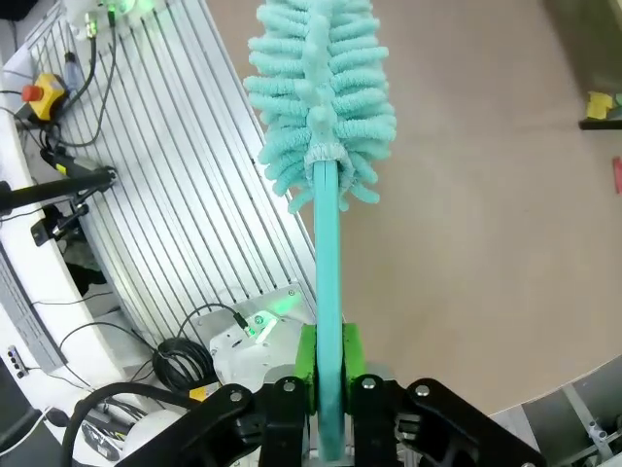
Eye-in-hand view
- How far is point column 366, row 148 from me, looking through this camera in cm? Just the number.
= 13.7
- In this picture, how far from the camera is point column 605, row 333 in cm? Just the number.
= 41.0
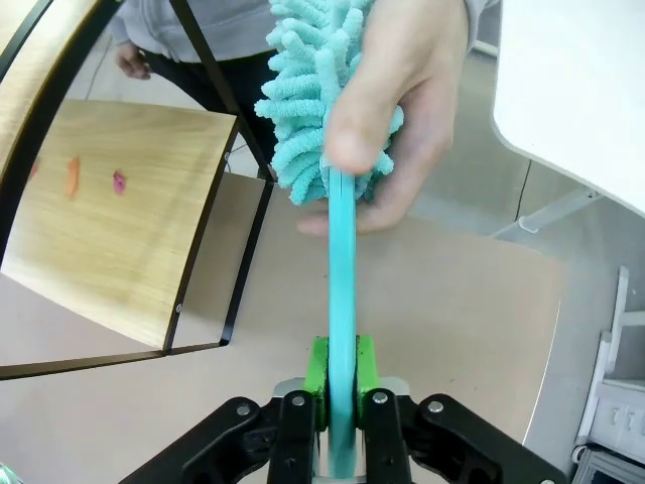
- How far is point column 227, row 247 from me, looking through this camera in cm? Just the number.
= 43.2
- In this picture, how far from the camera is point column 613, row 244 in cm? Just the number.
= 127.0
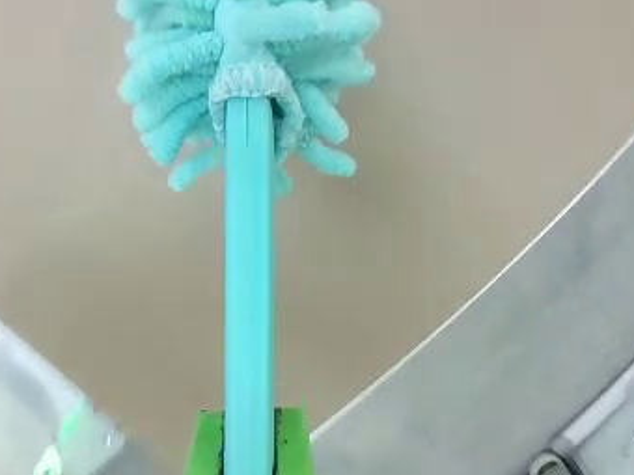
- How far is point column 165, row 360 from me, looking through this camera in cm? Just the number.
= 47.1
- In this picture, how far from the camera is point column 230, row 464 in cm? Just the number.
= 12.1
